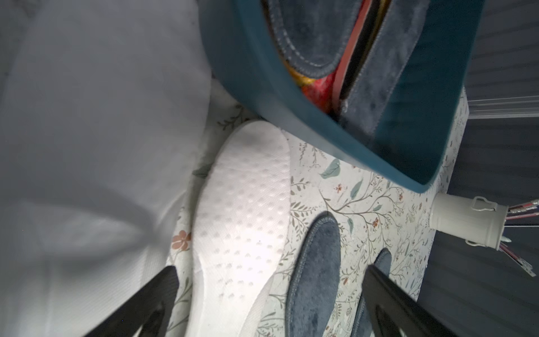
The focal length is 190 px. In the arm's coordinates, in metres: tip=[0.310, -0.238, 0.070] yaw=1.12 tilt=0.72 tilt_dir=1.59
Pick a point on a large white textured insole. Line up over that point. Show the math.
Large white textured insole: pixel (240, 221)
Spot straight below the gripper: (226, 234)
Offset right in the picture: about 0.012 m
Offset up in the picture: about 0.005 m
Picture right, in the arm's axes = (cos(yaw), sin(yaw)) = (cos(1.12), sin(1.12)) = (0.436, 0.900)
Picture up, in the arm's axes = (-sin(yaw), cos(yaw)) = (-0.900, 0.436)
Move = offset right * picture right + offset up * picture up = 0.012 * (0.436, 0.900) + 0.005 * (-0.900, 0.436) = (0.001, 0.013) m
Goal = tip + move = (0.310, -0.238) + (0.001, 0.013) = (0.311, -0.225) m
Length of the move = sqrt(0.001^2 + 0.013^2) = 0.013 m
Lined up before the move (within 0.02 m)? 0.013 < 0.02, so yes
